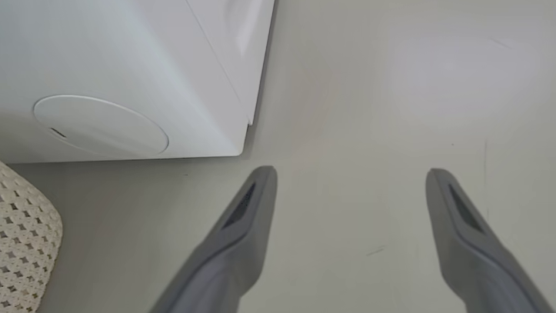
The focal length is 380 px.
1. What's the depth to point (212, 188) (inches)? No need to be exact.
Roughly 15 in.
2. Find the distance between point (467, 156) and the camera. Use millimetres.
Its depth is about 329 mm.
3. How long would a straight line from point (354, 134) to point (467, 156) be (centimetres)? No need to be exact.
11 cm or so.
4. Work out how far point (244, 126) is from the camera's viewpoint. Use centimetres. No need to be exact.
37 cm or so.
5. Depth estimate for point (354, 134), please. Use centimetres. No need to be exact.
It's 37 cm away.
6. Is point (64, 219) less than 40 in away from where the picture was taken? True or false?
True
